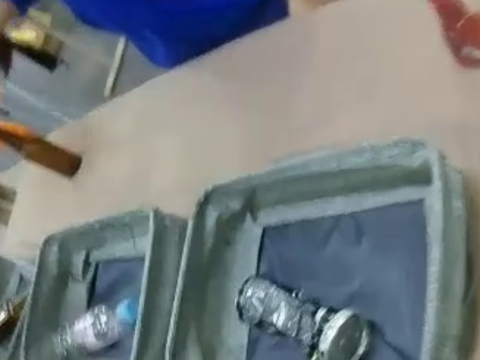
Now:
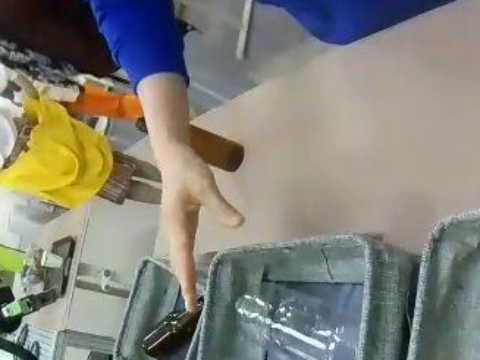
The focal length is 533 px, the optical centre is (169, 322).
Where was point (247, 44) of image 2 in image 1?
[115, 83]
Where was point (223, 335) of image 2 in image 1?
[49, 302]
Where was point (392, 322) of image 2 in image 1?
[172, 272]
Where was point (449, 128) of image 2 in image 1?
[237, 129]
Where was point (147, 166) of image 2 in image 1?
[8, 189]
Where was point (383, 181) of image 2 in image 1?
[184, 174]
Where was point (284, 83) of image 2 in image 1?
[120, 103]
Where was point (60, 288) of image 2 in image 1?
out of view
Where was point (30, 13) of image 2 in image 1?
out of view
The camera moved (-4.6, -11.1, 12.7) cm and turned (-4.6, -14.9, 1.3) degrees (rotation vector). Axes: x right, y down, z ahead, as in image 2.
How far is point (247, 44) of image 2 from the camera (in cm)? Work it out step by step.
In image 1: (115, 83)
Lens distortion: too large to triangulate
Estimated depth ≈ 295.3 cm
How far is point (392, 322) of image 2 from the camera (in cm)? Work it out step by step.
In image 1: (172, 272)
Lens distortion: too large to triangulate
Estimated depth ≈ 47.3 cm
